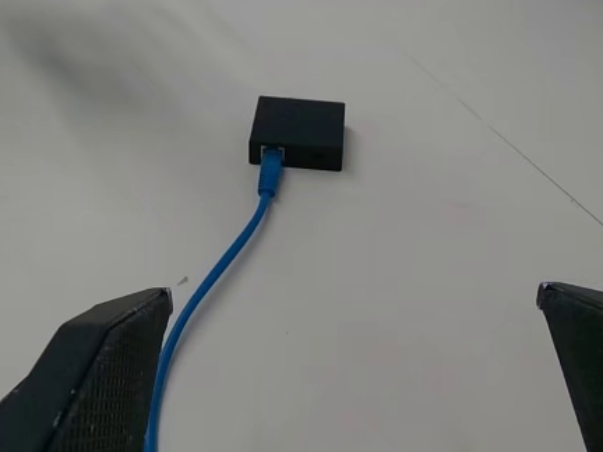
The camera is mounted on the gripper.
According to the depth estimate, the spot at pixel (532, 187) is 33.1 cm from the camera.
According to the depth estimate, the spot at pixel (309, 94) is 36.9 cm from the camera.
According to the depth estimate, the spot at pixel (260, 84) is 37.3 cm from the camera.
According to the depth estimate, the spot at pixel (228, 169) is 31.8 cm from the camera.
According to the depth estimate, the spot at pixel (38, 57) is 37.6 cm from the camera.
